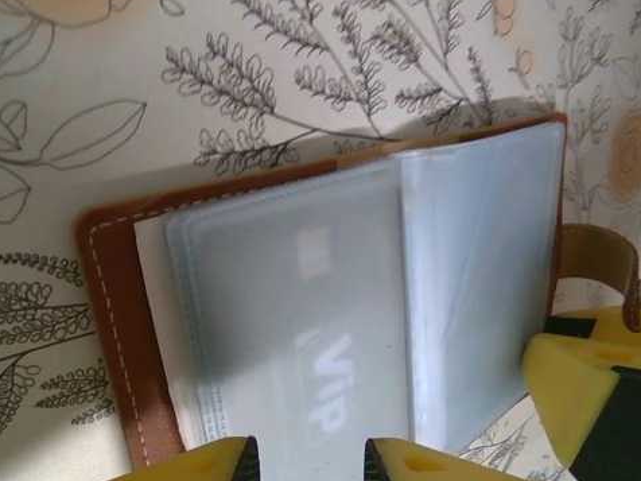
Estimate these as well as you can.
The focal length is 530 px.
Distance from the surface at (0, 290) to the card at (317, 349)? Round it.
Somewhere around 3 in.
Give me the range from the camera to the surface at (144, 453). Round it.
The depth is 4 in.
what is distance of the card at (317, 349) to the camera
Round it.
Its depth is about 5 in.
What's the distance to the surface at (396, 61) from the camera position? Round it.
Somewhere near 5 in.
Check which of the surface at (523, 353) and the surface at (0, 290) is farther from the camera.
The surface at (523, 353).
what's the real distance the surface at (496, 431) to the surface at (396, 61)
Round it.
That's roughly 6 in.
